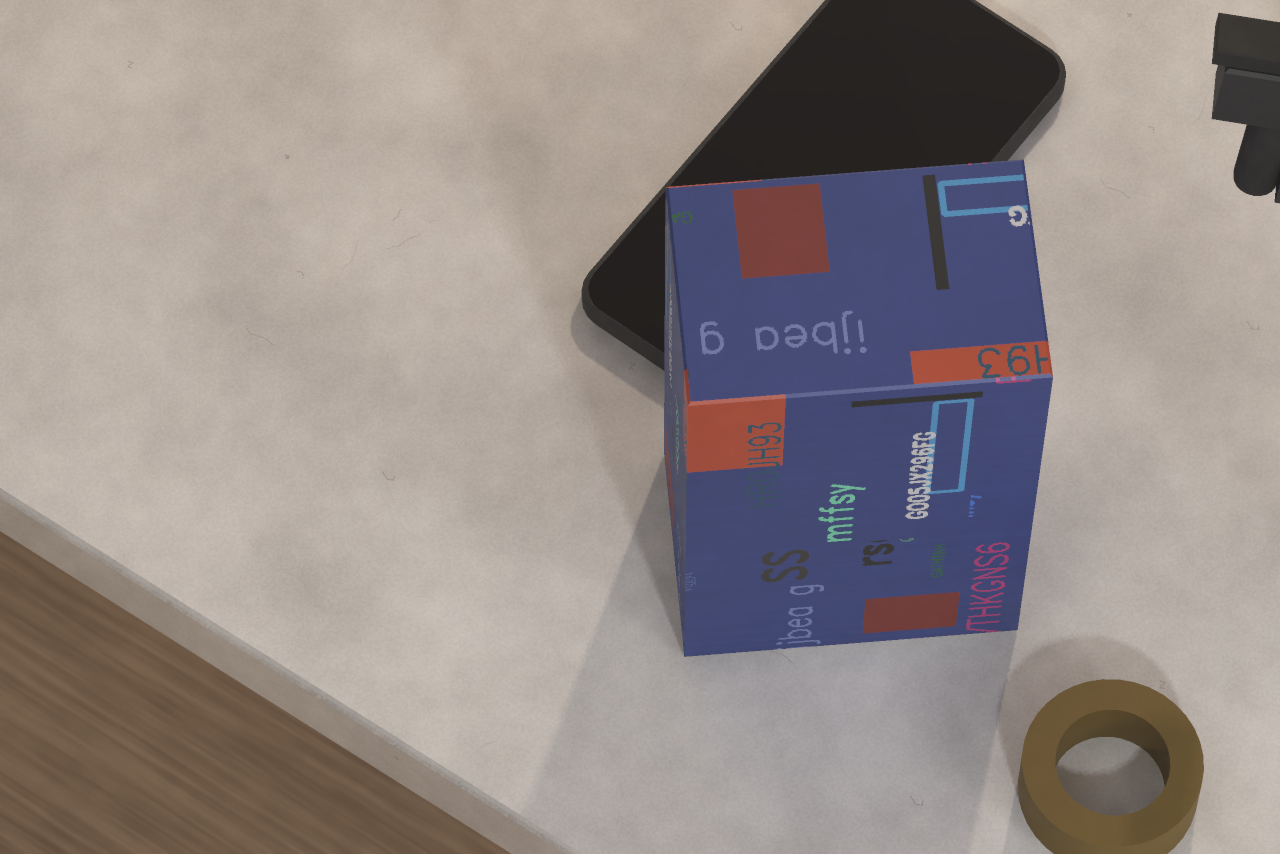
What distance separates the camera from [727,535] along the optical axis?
1.544 m

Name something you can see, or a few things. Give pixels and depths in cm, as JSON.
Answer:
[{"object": "box", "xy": [852, 405], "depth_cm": 148.0}]

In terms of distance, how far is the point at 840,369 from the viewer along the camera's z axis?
147.6 cm

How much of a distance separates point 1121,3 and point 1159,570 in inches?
7.43

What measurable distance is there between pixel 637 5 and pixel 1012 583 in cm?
23.5

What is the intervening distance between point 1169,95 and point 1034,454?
0.216 meters

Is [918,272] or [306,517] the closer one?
[918,272]

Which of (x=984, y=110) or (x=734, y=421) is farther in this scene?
(x=984, y=110)

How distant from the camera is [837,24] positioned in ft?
5.572

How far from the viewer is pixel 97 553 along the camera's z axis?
1631 millimetres

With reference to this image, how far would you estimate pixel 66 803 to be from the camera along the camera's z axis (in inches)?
93.04

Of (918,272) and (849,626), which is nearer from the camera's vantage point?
(918,272)

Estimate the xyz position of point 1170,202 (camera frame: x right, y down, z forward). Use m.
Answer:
(0.157, -0.066, 1.681)

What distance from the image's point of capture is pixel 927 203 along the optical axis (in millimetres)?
1498

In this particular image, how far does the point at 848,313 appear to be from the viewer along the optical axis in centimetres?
148.3

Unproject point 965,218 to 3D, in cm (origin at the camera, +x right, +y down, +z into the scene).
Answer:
(8.6, -5.5, 149.6)

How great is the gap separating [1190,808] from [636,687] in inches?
6.35

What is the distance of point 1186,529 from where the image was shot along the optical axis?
5.356ft
